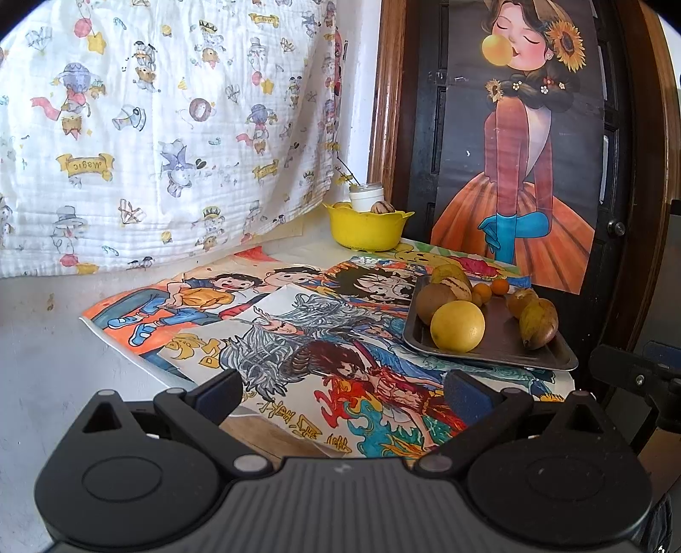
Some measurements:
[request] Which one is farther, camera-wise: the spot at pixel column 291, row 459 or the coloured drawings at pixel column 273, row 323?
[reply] the coloured drawings at pixel column 273, row 323
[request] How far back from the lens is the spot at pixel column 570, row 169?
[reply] 80.5cm
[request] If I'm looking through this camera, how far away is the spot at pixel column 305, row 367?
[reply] 24.5cm
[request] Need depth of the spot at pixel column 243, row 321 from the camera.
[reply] 33.9cm
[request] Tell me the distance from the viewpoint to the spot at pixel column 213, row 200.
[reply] 40.6cm
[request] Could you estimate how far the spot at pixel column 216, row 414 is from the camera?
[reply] 10.5cm
